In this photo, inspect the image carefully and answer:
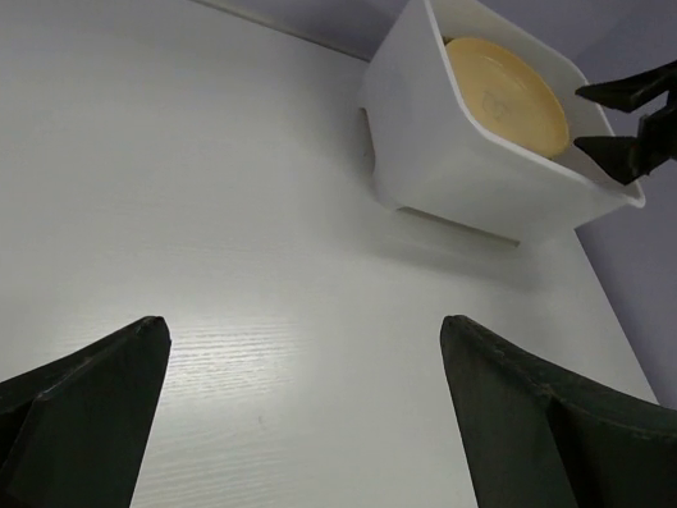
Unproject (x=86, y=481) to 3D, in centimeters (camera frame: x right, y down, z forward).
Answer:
(-5.0, 4.5, 9.6)

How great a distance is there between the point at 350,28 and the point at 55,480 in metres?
0.751

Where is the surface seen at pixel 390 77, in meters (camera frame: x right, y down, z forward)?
(0.063, -0.213, 0.612)

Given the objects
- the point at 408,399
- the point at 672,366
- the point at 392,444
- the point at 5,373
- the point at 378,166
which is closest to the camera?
the point at 5,373

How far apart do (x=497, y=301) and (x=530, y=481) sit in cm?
59.1

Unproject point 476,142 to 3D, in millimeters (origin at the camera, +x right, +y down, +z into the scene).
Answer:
(133, -107, 491)

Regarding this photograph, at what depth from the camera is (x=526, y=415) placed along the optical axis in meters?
0.090

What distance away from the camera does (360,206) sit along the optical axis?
1.939ft

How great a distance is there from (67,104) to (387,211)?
358 mm

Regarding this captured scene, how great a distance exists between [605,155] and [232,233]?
447 mm

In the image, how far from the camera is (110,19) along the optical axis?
20.20 inches

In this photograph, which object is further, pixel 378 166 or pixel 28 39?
pixel 378 166

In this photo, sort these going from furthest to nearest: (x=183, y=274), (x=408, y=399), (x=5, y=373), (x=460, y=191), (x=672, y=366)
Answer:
(x=672, y=366) → (x=460, y=191) → (x=408, y=399) → (x=183, y=274) → (x=5, y=373)

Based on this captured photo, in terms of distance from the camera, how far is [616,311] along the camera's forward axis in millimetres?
837

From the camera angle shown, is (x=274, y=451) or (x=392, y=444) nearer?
(x=274, y=451)

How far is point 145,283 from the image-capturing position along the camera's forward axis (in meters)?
0.398

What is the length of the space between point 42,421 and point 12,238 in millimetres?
336

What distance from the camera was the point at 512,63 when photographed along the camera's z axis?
68.7 centimetres

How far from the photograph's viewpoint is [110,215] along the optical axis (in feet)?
1.344

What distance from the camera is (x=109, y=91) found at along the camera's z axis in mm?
469

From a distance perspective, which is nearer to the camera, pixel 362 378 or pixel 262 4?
pixel 362 378

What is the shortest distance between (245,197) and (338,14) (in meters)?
0.363

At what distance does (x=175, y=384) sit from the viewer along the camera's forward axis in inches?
14.70
